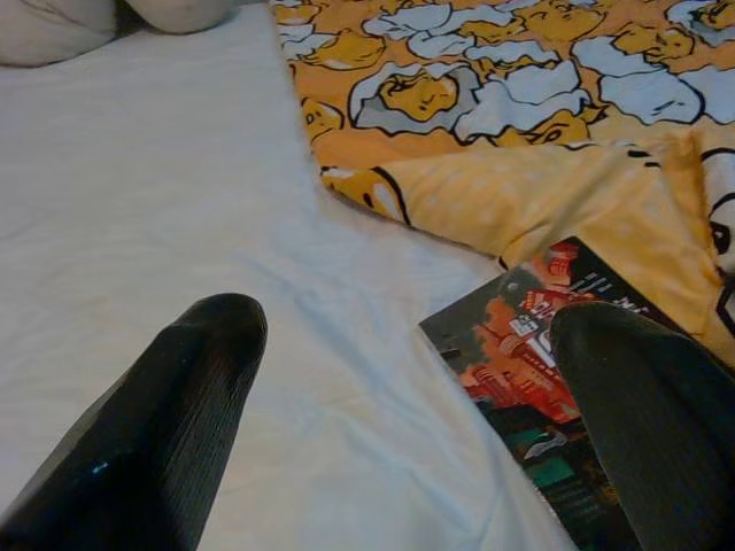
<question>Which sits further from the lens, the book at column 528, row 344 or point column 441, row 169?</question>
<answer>point column 441, row 169</answer>
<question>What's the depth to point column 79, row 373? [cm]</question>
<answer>It's roughly 35.3 centimetres from the lens.</answer>
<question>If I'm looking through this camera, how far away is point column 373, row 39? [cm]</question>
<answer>About 75.9 centimetres.</answer>
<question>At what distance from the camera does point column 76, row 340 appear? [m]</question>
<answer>Its depth is about 0.376 metres.</answer>
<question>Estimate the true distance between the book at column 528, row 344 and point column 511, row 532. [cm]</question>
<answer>Estimated: 11.8 centimetres.</answer>
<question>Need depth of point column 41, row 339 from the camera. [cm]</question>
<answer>About 38.1 centimetres from the camera.</answer>
